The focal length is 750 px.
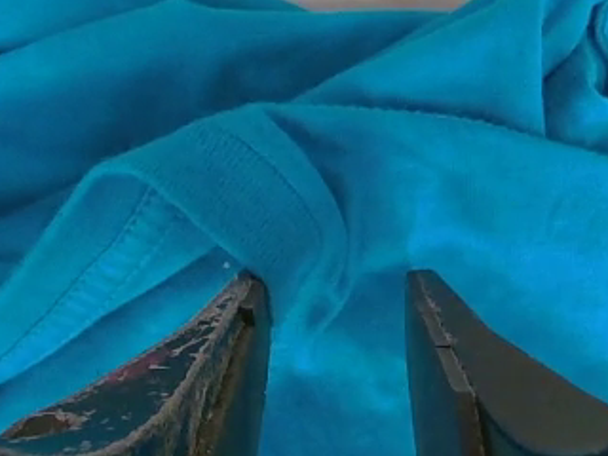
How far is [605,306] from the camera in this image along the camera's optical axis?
0.17 m

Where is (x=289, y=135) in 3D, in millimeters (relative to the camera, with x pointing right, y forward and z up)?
(-3, 155, 19)

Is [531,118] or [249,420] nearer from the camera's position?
[249,420]

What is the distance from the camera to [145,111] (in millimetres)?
178

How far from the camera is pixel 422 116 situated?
15.4 centimetres

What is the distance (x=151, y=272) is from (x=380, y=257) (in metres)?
0.05

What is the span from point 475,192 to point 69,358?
9.7 centimetres

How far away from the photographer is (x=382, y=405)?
172 millimetres

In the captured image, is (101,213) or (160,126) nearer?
(101,213)

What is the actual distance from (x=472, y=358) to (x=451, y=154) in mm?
64

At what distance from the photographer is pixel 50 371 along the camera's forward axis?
0.561 ft

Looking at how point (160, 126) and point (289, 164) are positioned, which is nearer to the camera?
point (289, 164)

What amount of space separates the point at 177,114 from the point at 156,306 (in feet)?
0.15

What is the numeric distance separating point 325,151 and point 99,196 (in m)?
0.05

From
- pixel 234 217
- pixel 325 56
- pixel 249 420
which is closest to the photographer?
pixel 249 420

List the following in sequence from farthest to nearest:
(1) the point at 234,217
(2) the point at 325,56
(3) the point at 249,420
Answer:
(2) the point at 325,56
(1) the point at 234,217
(3) the point at 249,420

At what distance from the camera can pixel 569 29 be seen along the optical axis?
0.16 m

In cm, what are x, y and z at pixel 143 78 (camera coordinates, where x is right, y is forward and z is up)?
(-3.6, 17.1, 3.4)

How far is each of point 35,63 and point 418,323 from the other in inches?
4.19

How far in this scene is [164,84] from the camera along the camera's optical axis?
172 millimetres

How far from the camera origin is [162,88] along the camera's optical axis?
0.17 meters

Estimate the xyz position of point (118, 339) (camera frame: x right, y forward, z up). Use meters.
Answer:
(-0.041, 0.170, -0.025)

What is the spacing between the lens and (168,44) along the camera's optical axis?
16.5cm
